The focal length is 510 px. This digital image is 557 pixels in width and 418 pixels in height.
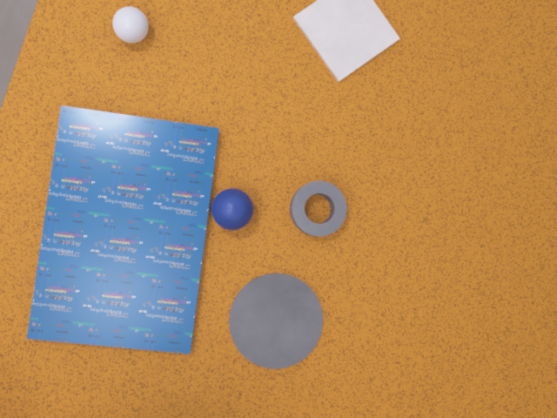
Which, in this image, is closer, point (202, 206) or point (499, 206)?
point (202, 206)

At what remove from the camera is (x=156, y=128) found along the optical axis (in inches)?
20.56

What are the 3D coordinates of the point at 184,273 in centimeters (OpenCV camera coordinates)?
(-9.7, 6.5, 51.9)

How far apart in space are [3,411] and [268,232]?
318mm

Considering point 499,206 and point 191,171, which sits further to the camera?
point 499,206

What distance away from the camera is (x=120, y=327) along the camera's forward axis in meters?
0.509

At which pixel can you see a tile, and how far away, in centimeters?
(345, 33), 55.8 centimeters

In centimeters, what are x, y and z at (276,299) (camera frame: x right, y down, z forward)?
(-0.2, 9.5, 53.7)

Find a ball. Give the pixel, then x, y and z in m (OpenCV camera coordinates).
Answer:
(130,24), at (-0.146, -0.182, 0.502)

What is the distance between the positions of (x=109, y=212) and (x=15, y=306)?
13.3 cm

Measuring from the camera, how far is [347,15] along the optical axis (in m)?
0.559

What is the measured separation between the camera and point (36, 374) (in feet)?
1.670

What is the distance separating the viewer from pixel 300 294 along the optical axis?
0.540 meters

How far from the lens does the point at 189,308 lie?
20.39 inches

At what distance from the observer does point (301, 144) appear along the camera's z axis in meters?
0.552

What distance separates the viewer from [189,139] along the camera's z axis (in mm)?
526

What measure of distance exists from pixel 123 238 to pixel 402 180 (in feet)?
1.001

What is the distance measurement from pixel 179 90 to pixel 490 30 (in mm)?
360
